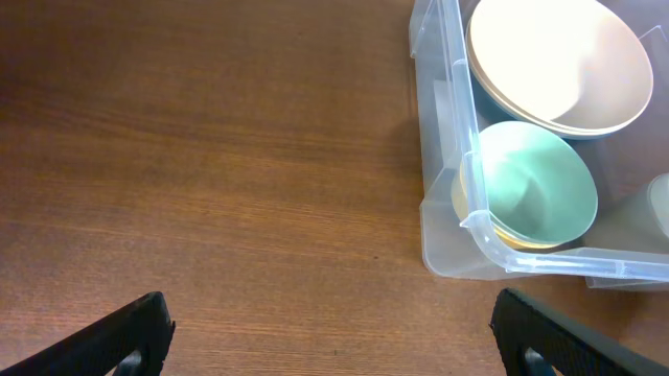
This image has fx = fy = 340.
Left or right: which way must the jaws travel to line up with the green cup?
right
